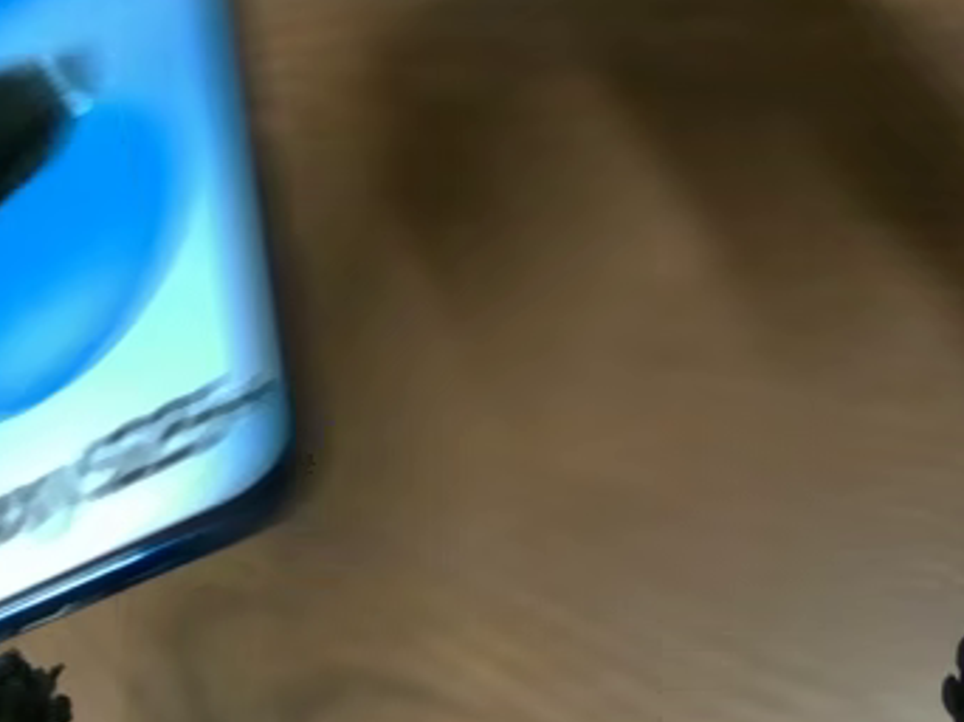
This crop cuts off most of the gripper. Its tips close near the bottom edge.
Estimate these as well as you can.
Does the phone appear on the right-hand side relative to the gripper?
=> No
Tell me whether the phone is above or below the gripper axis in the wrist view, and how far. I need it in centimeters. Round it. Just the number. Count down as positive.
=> -2
